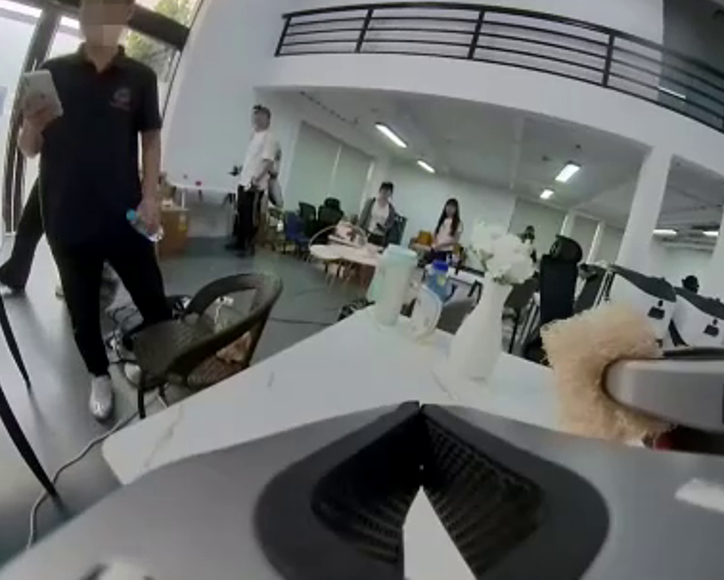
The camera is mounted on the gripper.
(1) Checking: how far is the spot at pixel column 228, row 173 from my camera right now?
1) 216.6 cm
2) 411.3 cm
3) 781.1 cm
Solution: 2)
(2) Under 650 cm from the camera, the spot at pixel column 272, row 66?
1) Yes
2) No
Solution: 1)
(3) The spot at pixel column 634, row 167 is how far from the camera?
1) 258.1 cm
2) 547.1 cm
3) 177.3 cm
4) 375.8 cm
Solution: 1)
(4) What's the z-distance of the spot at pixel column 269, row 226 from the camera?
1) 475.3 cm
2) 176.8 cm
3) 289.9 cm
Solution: 1)
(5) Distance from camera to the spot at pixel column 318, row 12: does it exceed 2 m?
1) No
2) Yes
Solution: 2)
